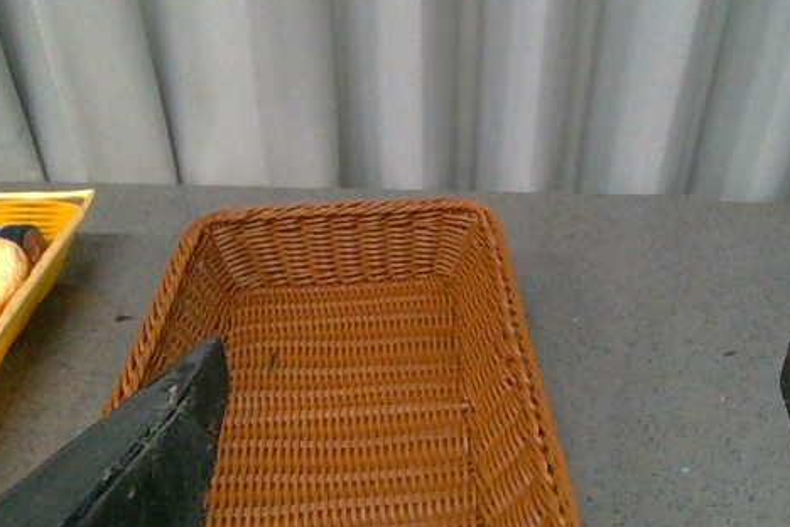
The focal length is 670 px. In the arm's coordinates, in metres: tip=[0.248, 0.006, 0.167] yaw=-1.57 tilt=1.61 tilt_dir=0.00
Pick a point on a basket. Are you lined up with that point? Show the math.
Basket: at (392, 465)
Spot straight below the gripper: below the image
Error right in the image: about -0.039 m
Error up in the image: about 0.200 m
Image right, in the arm's axes = (cos(yaw), sin(yaw)) = (cos(-1.57), sin(-1.57)) = (0.001, -1.000)
Image up, in the arm's axes = (-sin(yaw), cos(yaw)) = (1.000, 0.001)
Move = error right * image right + error up * image up = -0.039 * (0.001, -1.000) + 0.200 * (1.000, 0.001) = (0.200, 0.039) m
Target = tip + move = (0.248, 0.006) + (0.200, 0.039) = (0.448, 0.045) m
Distance to move = sqrt(0.200^2 + 0.039^2) = 0.204 m
Lined up (within 0.02 m)? 0.204 >= 0.02, so no
